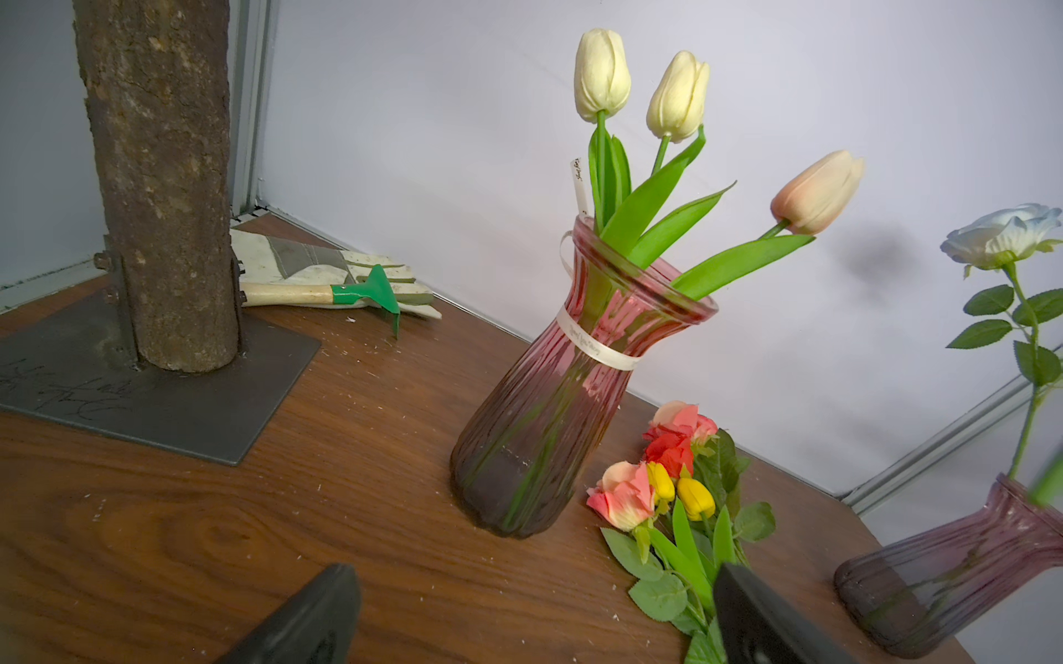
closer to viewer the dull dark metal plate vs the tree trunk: tree trunk
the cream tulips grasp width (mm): 34
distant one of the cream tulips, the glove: glove
